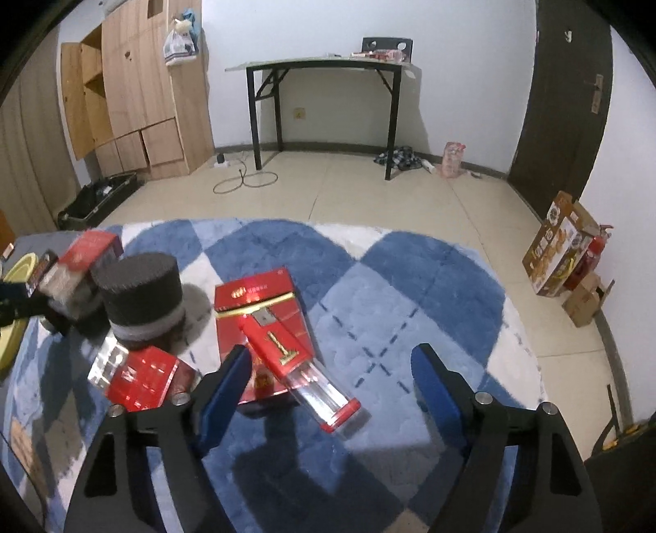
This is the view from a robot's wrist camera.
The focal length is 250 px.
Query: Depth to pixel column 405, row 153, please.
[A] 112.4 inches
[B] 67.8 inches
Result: B
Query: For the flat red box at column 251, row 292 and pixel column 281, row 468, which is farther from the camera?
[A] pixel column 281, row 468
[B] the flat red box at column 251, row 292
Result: B
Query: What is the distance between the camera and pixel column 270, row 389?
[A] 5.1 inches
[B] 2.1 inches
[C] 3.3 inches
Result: A
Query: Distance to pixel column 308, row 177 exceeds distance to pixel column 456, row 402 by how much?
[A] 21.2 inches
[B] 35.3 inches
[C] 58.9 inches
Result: C
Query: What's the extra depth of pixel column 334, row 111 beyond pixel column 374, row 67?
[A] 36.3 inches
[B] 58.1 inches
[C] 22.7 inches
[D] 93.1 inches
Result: C
